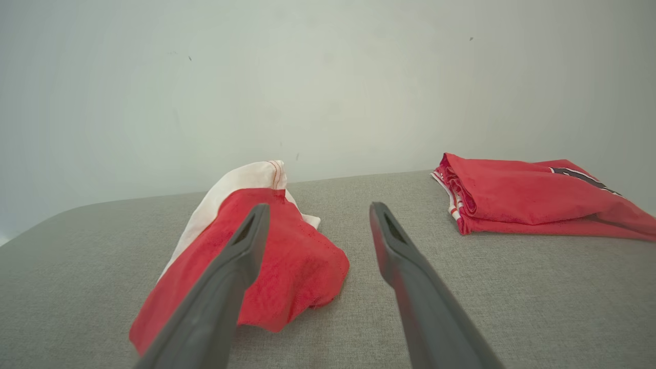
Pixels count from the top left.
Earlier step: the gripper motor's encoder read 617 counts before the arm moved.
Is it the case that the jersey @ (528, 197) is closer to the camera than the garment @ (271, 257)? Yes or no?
No

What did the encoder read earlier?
The encoder read 617 counts.

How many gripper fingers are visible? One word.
Two

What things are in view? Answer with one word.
Fabrics

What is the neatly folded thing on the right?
It looks like a folded piece of red clothing or cloth with a dark mark on top.

